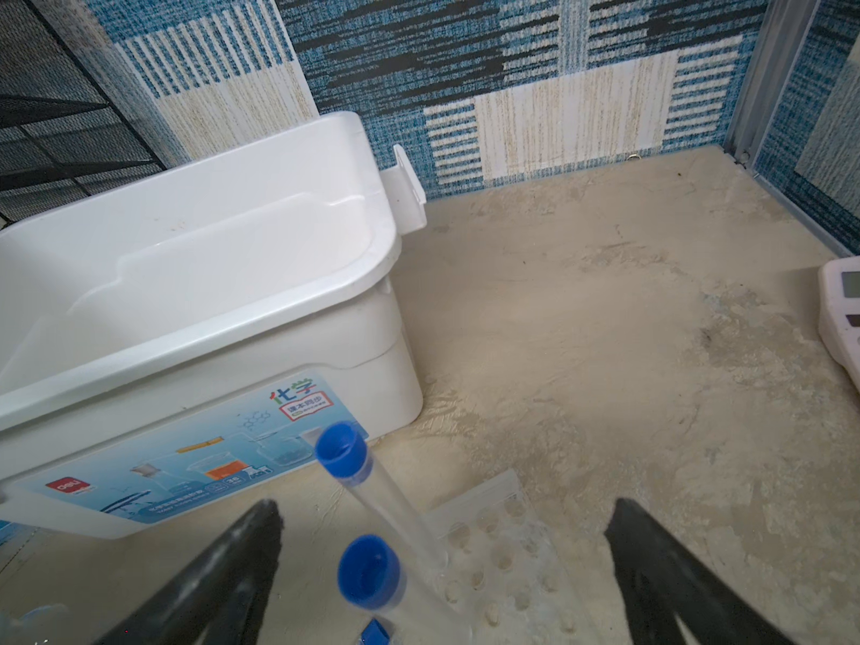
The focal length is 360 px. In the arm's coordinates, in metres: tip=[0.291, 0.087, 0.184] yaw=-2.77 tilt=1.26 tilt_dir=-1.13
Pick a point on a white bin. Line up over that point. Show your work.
White bin: at (109, 377)
Going straight down, the gripper lands at: (504, 625)
Gap right in the picture: about -0.151 m
Gap up in the picture: about 0.067 m
Picture right, in the arm's axes = (cos(yaw), sin(yaw)) = (cos(-2.77), sin(-2.77)) = (-0.932, -0.363)
Picture up, in the arm's axes = (-sin(yaw), cos(yaw)) = (0.363, -0.932)
Move = gap right * picture right + gap up * picture up = -0.151 * (-0.932, -0.363) + 0.067 * (0.363, -0.932) = (0.165, -0.008) m
Goal = tip + move = (0.291, 0.087) + (0.165, -0.008) = (0.456, 0.079) m
Length of the move = sqrt(0.165^2 + (-0.008)^2) = 0.165 m
Lined up before moving (within 0.02 m)? 0.165 >= 0.02, so no
